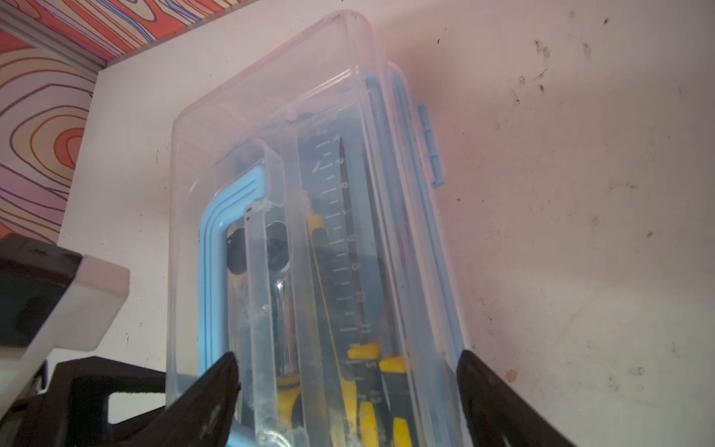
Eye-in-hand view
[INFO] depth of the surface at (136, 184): 41.8 centimeters
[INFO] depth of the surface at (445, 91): 21.7 centimeters
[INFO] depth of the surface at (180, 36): 43.3 centimeters
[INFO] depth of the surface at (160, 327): 33.2 centimeters
